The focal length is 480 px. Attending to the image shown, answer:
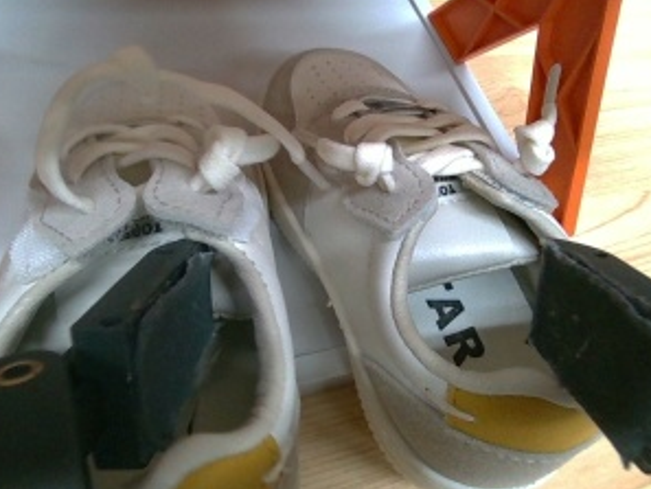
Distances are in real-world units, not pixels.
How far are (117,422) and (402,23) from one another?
251 mm

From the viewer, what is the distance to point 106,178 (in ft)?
0.356

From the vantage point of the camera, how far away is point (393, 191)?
0.378 ft

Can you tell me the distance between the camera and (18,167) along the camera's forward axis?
0.173 meters

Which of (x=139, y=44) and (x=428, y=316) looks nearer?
(x=428, y=316)

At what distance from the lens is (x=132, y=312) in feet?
0.227

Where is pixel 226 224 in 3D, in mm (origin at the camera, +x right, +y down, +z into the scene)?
(-21, -4, 102)

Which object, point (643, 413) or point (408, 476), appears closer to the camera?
point (643, 413)

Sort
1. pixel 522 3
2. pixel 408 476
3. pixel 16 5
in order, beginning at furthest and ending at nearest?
1. pixel 16 5
2. pixel 522 3
3. pixel 408 476

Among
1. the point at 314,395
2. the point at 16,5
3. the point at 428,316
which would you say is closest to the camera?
the point at 428,316

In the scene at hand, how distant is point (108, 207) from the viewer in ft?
0.333

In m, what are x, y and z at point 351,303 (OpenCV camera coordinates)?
(0.006, 0.014, 0.116)

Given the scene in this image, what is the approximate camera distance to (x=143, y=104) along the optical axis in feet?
0.412

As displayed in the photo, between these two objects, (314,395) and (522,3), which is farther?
(522,3)

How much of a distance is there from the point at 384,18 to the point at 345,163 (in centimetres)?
17.4

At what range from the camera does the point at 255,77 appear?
218 millimetres

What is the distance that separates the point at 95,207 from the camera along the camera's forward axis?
0.101 metres

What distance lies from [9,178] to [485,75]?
9.15 inches

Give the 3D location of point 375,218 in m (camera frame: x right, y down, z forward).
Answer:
(0.012, -0.006, 0.112)

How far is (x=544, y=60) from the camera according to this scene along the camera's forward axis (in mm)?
186

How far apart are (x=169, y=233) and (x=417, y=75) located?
0.177 metres

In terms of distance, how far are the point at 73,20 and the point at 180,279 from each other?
0.190m

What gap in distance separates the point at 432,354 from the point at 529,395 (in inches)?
0.80
